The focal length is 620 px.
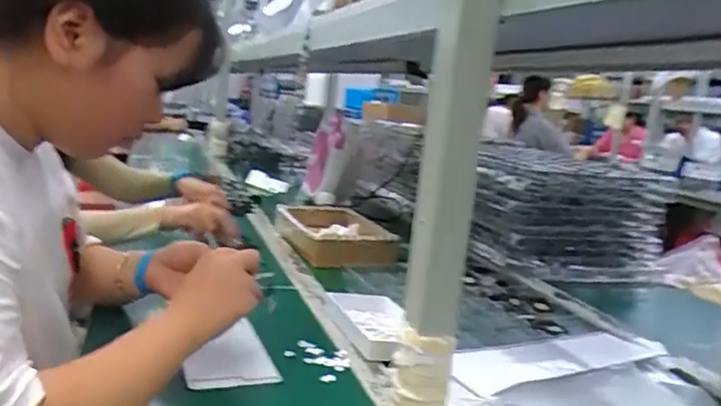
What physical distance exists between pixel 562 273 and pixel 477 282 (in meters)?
0.21

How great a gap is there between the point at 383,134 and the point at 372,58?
25.7 centimetres

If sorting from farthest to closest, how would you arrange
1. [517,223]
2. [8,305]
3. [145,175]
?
1. [145,175]
2. [517,223]
3. [8,305]

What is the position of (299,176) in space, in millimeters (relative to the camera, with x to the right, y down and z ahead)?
(-256, -110, 2582)

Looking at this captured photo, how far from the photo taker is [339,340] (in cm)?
82.7

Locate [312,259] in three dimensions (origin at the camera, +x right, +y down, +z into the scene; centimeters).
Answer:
(-9.6, 11.2, 122.8)

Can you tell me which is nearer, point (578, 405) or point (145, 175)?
point (578, 405)

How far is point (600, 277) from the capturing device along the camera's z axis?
123.3 cm

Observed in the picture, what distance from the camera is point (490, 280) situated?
1.12 m

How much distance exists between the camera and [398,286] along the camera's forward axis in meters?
1.09

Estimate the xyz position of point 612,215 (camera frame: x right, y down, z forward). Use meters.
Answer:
(0.481, 0.024, 1.175)

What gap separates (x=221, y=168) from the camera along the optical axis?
257.1 centimetres

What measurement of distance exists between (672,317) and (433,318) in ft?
2.23

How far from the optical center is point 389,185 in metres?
1.78

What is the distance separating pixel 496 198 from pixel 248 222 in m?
0.60

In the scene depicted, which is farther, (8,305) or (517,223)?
(517,223)

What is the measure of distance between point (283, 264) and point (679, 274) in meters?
1.39

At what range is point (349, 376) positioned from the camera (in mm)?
707

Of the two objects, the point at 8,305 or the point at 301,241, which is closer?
the point at 8,305

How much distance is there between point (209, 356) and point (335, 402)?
15.7 centimetres

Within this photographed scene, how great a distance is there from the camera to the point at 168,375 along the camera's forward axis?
0.66 metres

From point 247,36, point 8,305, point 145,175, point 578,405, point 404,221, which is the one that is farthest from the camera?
point 247,36

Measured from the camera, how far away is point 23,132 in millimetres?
631
